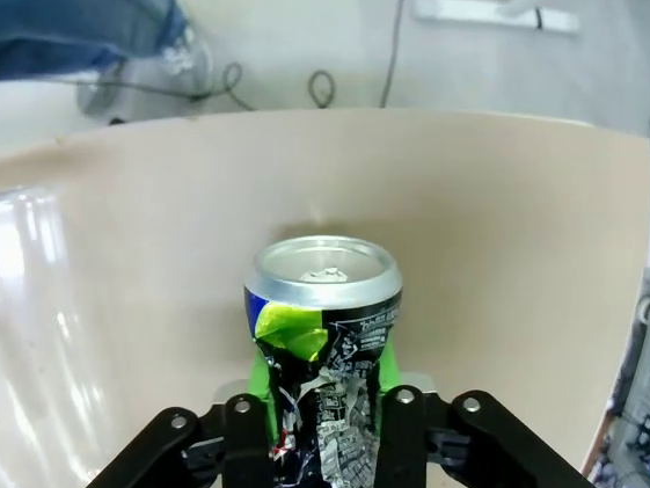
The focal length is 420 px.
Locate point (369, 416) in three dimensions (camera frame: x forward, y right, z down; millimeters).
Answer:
(114, 13, 50)

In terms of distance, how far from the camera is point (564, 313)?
172 mm

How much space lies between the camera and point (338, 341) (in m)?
0.114

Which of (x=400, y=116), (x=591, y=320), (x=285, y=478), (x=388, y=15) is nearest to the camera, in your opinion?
(x=285, y=478)

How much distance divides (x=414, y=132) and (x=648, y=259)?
134.0cm

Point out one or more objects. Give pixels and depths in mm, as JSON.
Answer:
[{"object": "black can", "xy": [325, 308], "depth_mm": 112}]

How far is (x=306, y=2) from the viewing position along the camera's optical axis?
2.896 ft

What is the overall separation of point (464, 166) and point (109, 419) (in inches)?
7.93

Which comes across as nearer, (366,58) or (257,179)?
(257,179)

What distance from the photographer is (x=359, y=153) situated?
151mm

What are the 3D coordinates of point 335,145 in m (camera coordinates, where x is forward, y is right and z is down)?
(0.150, 0.004, -0.036)

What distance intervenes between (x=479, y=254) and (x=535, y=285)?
1.31 inches

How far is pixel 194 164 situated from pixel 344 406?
0.330 ft

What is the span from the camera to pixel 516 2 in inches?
30.83

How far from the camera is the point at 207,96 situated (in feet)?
3.052

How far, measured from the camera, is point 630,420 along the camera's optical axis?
1.044 m

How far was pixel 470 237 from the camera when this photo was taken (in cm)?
16.1

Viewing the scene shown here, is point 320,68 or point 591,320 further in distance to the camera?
point 320,68
